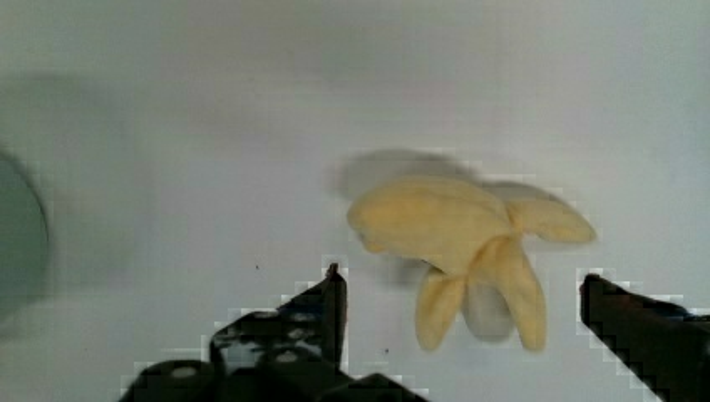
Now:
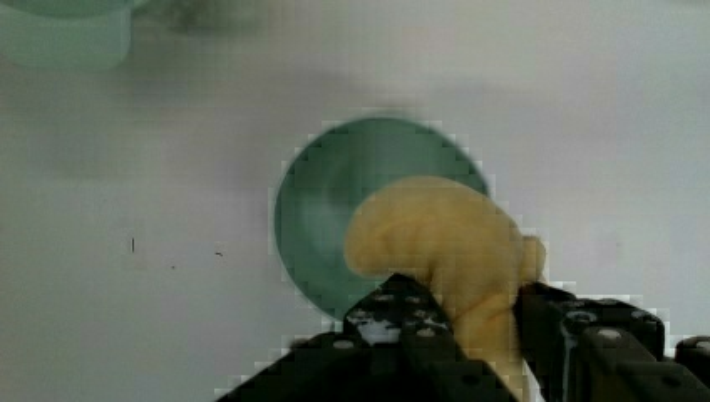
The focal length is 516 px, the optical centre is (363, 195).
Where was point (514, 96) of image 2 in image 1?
out of view
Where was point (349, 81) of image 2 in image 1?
out of view
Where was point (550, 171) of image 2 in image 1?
out of view
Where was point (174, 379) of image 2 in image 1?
out of view
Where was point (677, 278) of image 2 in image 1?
out of view
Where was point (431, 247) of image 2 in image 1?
moved
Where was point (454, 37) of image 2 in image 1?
out of view
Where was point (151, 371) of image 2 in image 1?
out of view
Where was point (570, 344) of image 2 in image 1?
on the gripper
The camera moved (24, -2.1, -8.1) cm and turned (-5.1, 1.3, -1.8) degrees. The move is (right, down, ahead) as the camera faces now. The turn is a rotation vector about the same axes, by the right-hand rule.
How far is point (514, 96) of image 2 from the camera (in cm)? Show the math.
In image 1: out of view, so can't triangulate
Depth ≈ 35.4 cm
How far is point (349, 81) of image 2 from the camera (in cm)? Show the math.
In image 1: out of view, so can't triangulate
Depth ≈ 35.0 cm
